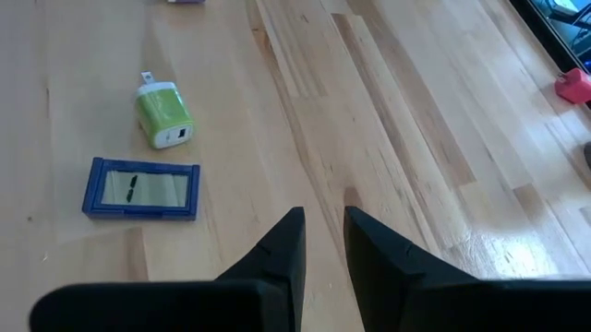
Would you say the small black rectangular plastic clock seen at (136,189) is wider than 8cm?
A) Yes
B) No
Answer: B) No
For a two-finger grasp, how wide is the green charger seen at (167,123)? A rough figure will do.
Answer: 3cm.
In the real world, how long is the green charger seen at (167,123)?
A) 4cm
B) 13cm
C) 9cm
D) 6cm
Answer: D) 6cm
